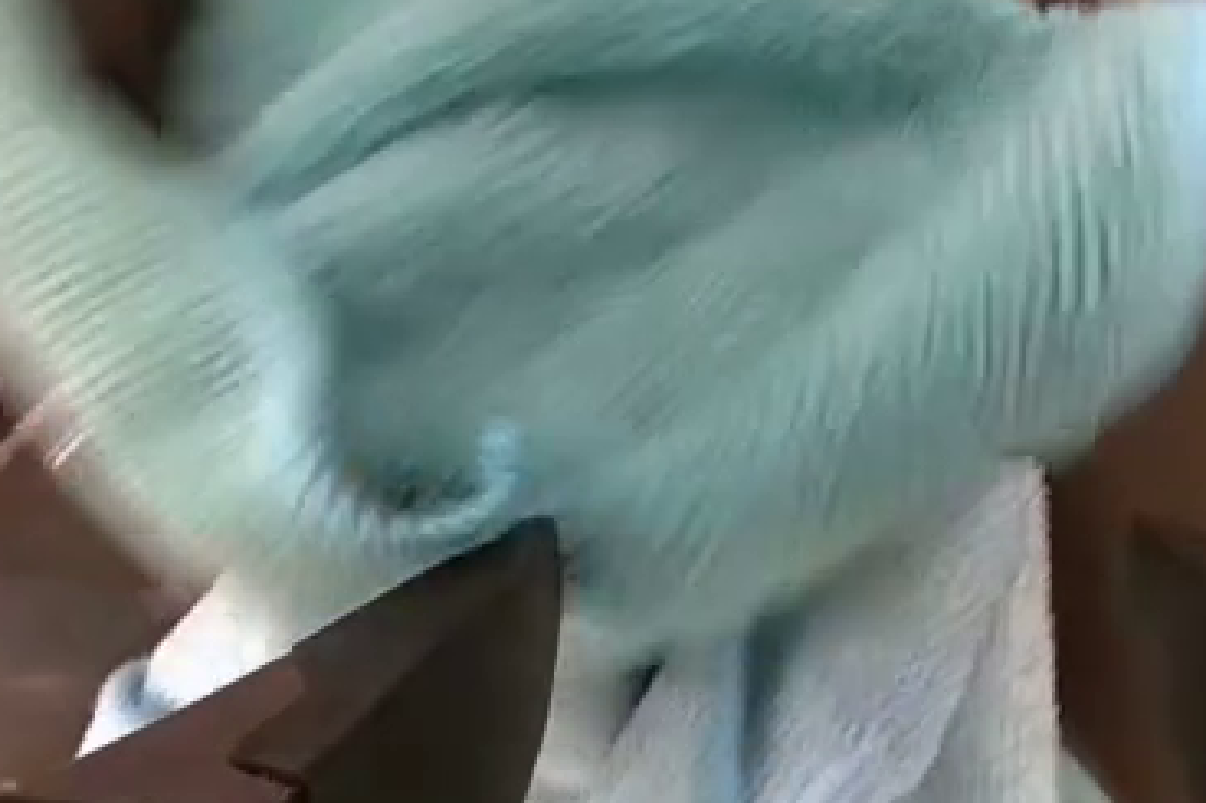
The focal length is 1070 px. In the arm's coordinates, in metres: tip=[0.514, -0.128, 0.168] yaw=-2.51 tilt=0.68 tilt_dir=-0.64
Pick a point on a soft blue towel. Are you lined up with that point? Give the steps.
Soft blue towel: pixel (545, 67)
Where the gripper would land if it went straight down: (869, 606)
Offset right in the picture ≈ -0.026 m
Offset up in the picture ≈ 0.051 m
Picture right, in the arm's axes = (cos(yaw), sin(yaw)) = (cos(-2.51), sin(-2.51)) = (-0.807, -0.590)
Picture up, in the arm's axes = (-sin(yaw), cos(yaw)) = (0.590, -0.807)
Move = offset right * picture right + offset up * picture up = -0.026 * (-0.807, -0.590) + 0.051 * (0.590, -0.807) = (0.051, -0.026) m
Goal = tip + move = (0.514, -0.128) + (0.051, -0.026) = (0.565, -0.154) m
Distance to move = sqrt(0.051^2 + (-0.026)^2) = 0.057 m
Lined up (within 0.02 m)? 0.057 >= 0.02, so no
